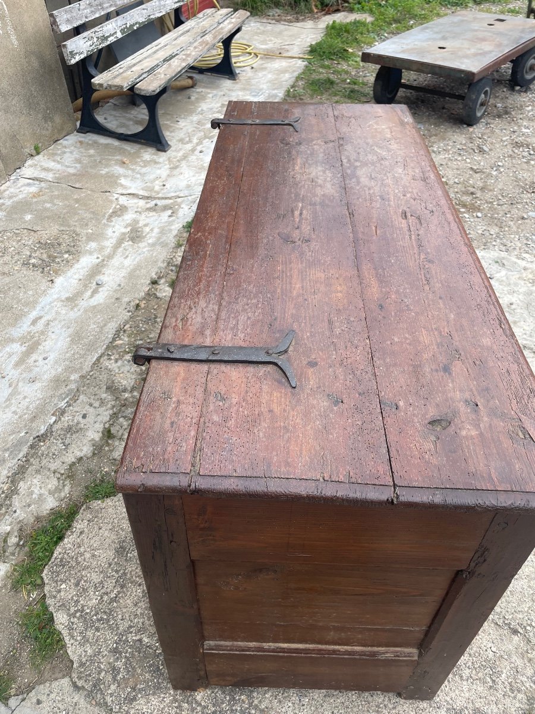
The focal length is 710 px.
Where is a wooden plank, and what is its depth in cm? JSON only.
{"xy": [302, 300], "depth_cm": 150.5}
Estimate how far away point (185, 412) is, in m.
1.268
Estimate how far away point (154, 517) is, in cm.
125.2
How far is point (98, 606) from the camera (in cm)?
181.8
